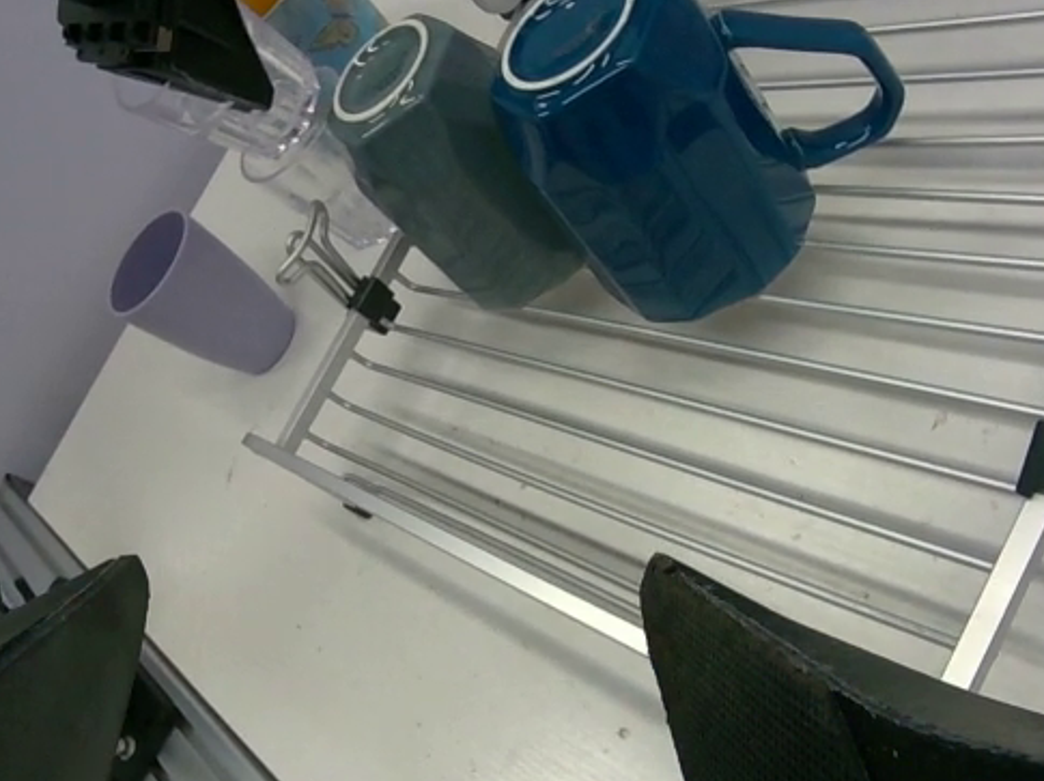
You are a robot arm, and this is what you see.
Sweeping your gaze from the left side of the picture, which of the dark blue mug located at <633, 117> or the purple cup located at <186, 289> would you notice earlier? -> the purple cup
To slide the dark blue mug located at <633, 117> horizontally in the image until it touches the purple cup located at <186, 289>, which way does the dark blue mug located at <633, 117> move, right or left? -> left
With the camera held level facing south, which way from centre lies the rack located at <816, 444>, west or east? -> west
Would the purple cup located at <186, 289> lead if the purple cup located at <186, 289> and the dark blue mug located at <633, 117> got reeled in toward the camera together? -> no
